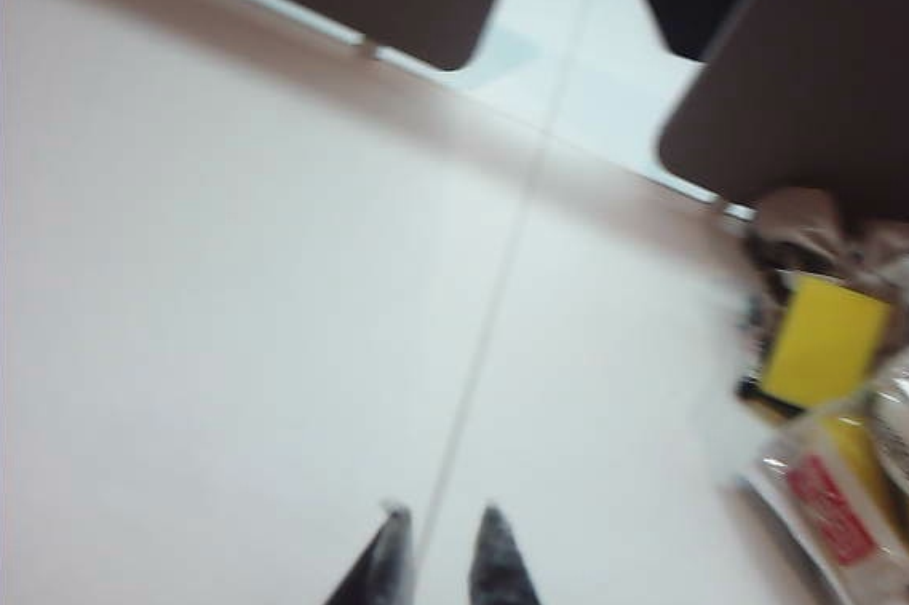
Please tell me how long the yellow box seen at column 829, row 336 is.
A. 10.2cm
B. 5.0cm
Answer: A
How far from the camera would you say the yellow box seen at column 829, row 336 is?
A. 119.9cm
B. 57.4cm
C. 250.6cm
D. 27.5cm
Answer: B
